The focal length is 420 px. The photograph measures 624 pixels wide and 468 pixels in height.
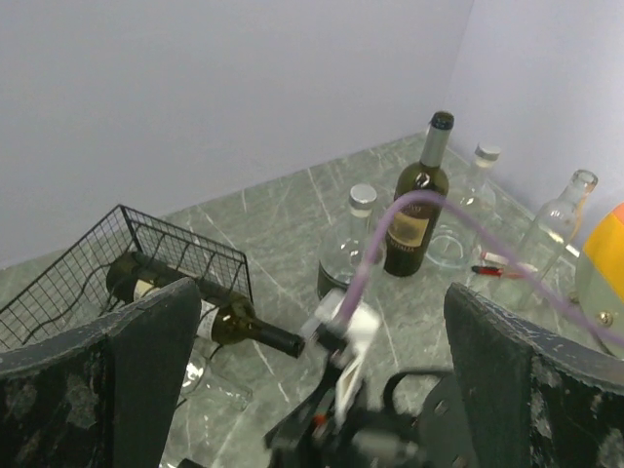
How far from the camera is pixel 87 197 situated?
2.272 feet

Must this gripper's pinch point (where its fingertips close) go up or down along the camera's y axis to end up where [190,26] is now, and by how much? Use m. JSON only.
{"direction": "up", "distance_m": 0.313}

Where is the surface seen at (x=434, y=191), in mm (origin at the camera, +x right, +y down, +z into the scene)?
(172, -59, 580)

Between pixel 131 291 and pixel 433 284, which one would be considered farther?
pixel 433 284

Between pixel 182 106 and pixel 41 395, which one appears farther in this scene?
pixel 182 106

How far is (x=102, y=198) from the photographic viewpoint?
0.708 metres

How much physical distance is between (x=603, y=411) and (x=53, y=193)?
74.8 centimetres

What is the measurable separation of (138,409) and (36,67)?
595 mm

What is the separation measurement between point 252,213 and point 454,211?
1.214 feet

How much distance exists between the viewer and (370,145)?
961 mm

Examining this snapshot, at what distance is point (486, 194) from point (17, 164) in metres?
0.683

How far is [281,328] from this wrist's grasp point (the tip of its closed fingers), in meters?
0.444

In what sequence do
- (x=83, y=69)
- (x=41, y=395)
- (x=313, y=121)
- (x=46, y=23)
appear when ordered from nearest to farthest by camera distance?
(x=41, y=395), (x=46, y=23), (x=83, y=69), (x=313, y=121)

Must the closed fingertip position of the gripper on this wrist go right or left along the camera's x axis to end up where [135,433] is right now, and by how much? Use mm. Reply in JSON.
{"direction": "left", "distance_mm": 45}

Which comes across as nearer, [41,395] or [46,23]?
[41,395]

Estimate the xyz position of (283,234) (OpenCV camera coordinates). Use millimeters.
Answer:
(-51, 1, 768)

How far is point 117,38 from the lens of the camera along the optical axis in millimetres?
572

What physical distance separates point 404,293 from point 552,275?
0.283m

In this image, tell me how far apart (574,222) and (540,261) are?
83 mm

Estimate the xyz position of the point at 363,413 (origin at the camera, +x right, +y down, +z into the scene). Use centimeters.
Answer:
(3.6, 12.5, 29.0)

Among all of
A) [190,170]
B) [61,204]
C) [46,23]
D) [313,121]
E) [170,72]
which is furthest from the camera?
[313,121]

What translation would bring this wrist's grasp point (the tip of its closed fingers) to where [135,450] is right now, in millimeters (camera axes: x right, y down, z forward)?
(-46, 33, -47)

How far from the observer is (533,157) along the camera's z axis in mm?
838

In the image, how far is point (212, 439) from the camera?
1.732ft

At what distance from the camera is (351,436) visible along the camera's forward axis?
274mm

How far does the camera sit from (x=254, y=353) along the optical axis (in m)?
0.608

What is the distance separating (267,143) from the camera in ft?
2.647
